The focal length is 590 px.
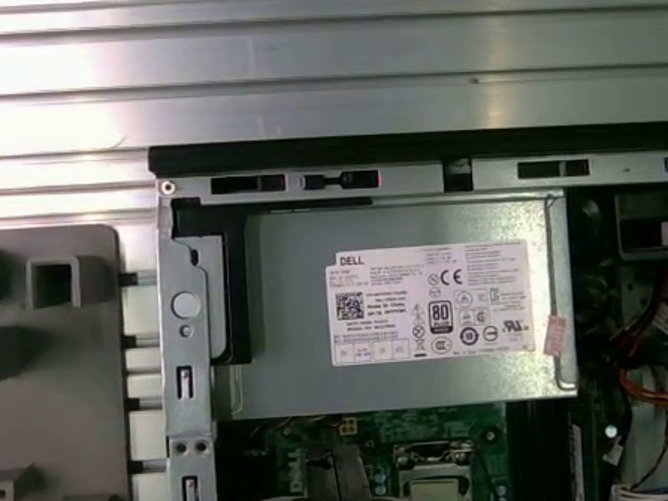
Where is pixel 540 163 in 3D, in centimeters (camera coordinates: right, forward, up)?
(7.5, 22.0, 3.2)

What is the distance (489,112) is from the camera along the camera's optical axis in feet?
1.285

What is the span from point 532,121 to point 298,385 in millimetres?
262

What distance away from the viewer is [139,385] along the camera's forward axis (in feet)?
1.212

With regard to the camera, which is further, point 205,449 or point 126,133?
point 126,133

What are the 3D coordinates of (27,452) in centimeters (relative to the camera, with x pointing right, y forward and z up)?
(-19.1, 35.7, -12.6)

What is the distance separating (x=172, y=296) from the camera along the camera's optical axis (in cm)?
20.2

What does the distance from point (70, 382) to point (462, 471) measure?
0.247 m

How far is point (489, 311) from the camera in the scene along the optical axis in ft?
0.744

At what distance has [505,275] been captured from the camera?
0.227 m

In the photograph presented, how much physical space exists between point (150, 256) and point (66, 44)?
0.487 ft

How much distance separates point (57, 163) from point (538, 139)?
293 millimetres

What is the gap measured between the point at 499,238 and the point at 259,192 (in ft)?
0.303

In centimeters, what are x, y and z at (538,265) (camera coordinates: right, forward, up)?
(7.7, 22.8, -0.6)

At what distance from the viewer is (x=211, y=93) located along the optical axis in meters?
0.376

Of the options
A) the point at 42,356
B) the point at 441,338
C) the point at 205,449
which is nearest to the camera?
the point at 205,449

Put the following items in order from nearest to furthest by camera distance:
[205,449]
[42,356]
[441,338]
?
[205,449] → [441,338] → [42,356]

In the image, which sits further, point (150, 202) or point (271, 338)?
point (150, 202)

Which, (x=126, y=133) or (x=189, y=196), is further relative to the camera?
(x=126, y=133)

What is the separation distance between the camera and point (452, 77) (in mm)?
390

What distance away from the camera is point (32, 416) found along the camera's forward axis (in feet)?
1.175

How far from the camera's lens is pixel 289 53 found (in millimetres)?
381
